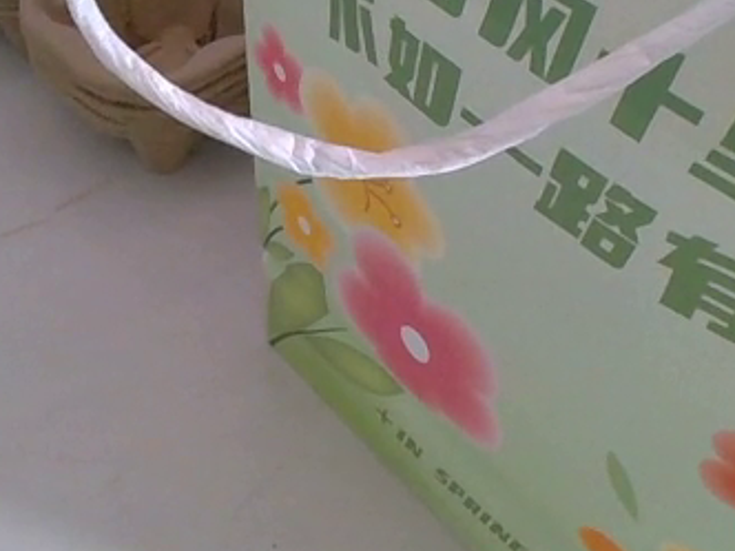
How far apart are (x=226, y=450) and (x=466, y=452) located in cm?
10.2

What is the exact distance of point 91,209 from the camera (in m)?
0.39

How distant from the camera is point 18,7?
401 mm

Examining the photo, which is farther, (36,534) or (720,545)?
(36,534)

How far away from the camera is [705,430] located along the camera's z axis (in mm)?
166

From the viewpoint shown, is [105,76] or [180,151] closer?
[105,76]

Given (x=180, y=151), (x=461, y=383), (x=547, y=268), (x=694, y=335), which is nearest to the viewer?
(x=694, y=335)

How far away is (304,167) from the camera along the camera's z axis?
0.11 meters

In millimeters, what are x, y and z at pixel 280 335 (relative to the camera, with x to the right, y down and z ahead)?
(-34, 23, 339)

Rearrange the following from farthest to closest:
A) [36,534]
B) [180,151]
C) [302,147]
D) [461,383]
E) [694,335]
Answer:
1. [180,151]
2. [36,534]
3. [461,383]
4. [694,335]
5. [302,147]

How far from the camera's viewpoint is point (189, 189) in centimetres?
40.1

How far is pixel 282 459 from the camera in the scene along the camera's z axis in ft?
1.05

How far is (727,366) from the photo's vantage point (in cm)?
15.2

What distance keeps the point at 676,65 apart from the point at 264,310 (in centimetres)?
25.7

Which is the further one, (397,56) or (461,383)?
(461,383)

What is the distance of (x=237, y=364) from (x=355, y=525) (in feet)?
0.26

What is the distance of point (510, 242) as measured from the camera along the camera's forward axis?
0.594 feet

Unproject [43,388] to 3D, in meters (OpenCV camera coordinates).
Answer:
(-0.122, 0.042, 0.332)

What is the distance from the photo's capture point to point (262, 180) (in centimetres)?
27.8

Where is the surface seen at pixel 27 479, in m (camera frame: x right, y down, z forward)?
(-0.119, 0.071, 0.309)

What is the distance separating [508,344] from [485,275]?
0.02 m

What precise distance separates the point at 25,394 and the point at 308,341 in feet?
0.36

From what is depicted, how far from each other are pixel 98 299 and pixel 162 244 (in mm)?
38
